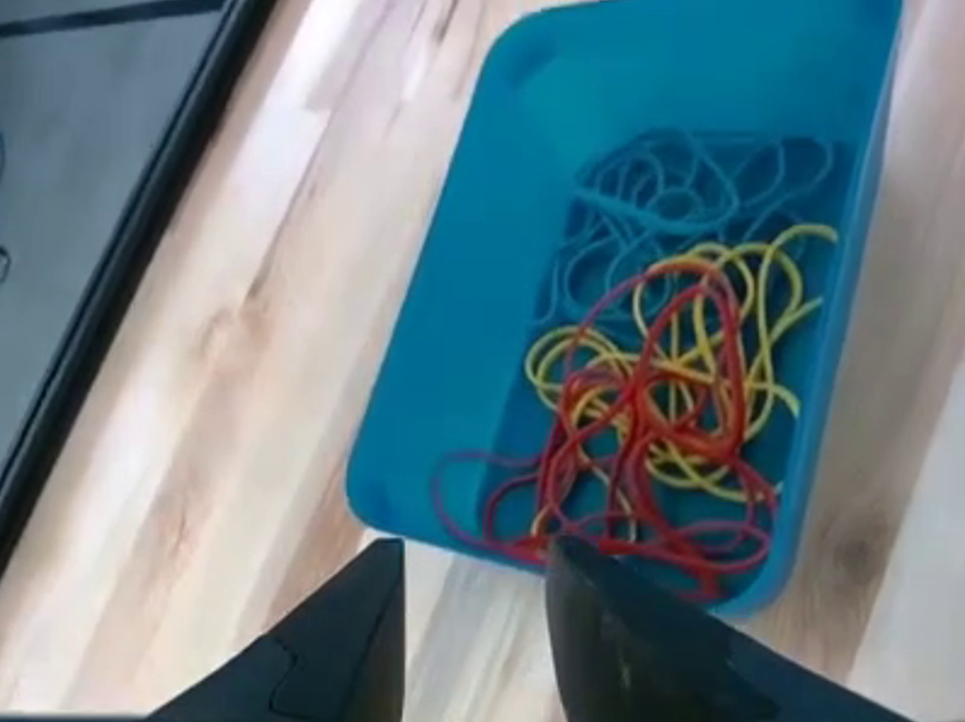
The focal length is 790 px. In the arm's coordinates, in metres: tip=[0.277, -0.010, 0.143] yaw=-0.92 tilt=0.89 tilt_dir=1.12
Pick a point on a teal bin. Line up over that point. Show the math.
Teal bin: at (731, 73)
Where the gripper would land: (705, 685)
Gap right in the image ≈ 0.044 m
Gap up in the image ≈ 0.189 m
Image right, in the arm's axes = (cos(yaw), sin(yaw)) = (cos(-0.92), sin(-0.92)) = (0.606, -0.796)
Image up, in the arm's axes = (-sin(yaw), cos(yaw)) = (0.796, 0.606)
Move = gap right × image right + gap up × image up = 0.044 × (0.606, -0.796) + 0.189 × (0.796, 0.606) = (0.177, 0.080) m
Goal = tip + move = (0.277, -0.010) + (0.177, 0.080) = (0.454, 0.070) m
Length of the move = √(0.177² + 0.080²) = 0.194 m
Lined up before moving (within 0.02 m)? 0.194 ≥ 0.02, so no
